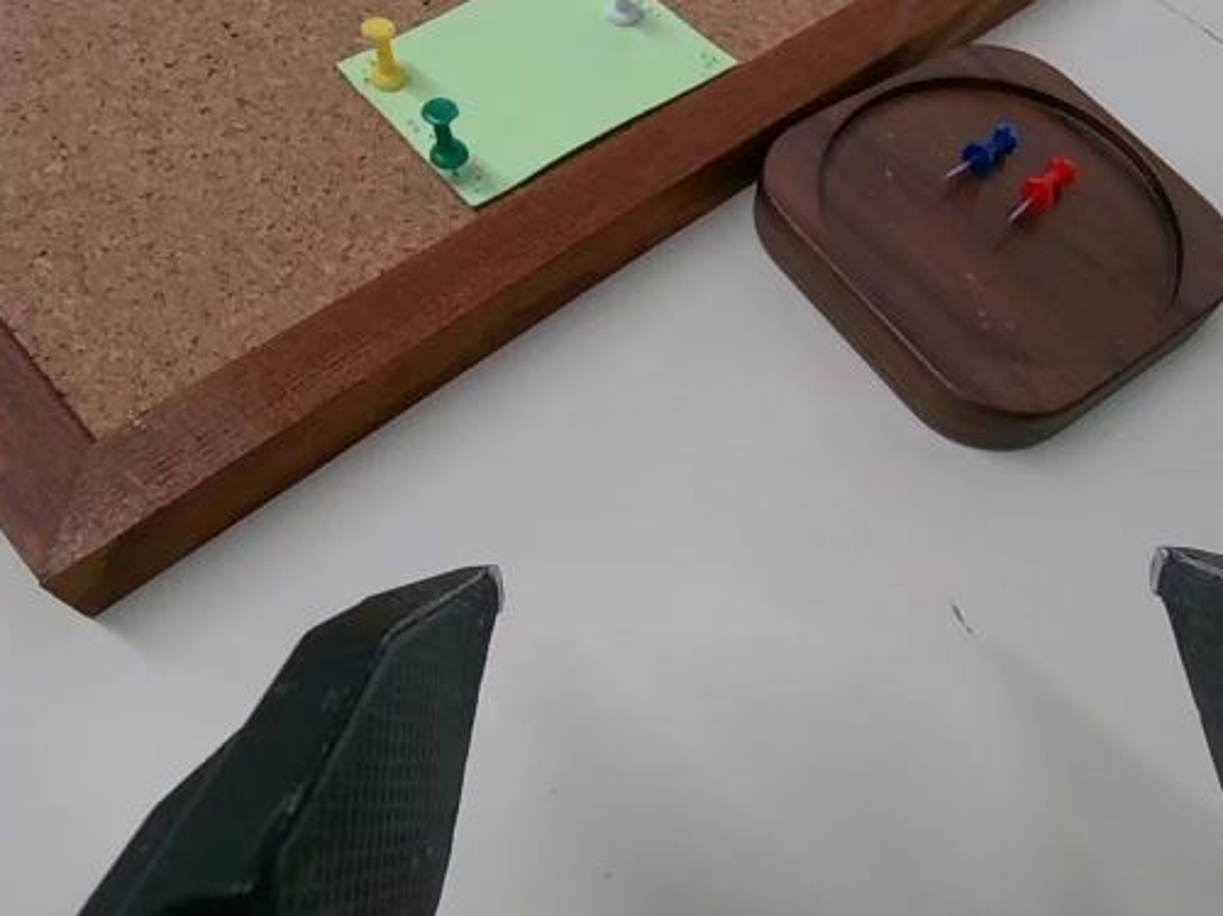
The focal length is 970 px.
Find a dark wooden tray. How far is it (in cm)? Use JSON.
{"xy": [948, 352], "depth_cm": 19.1}
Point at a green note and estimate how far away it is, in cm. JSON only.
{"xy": [538, 69], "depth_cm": 21.1}
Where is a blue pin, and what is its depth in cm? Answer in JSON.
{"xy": [977, 155], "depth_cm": 21.2}
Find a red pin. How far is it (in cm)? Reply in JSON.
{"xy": [1043, 189], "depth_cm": 21.1}
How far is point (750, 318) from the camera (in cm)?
20.3
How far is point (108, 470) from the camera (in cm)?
15.4
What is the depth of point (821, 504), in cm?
18.7
